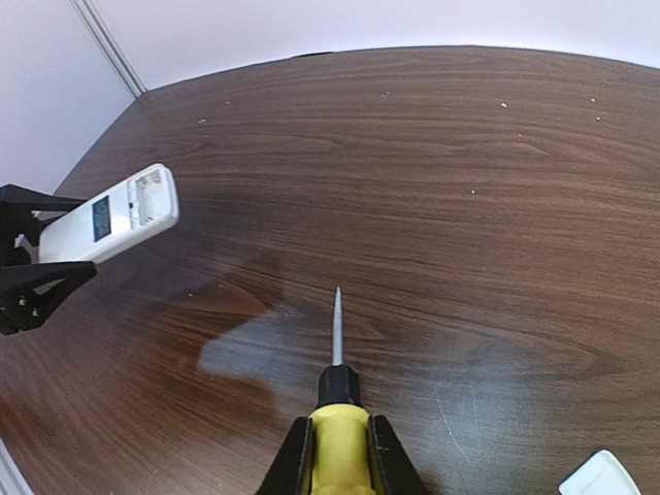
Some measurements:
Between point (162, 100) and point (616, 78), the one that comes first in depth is point (616, 78).
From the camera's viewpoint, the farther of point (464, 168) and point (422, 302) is point (464, 168).
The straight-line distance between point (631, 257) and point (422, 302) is 6.6 inches.
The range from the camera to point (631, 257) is 7.7 inches.
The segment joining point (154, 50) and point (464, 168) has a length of 28.4 inches.
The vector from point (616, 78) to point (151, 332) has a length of 23.6 inches.
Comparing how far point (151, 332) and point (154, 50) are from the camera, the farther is point (154, 50).
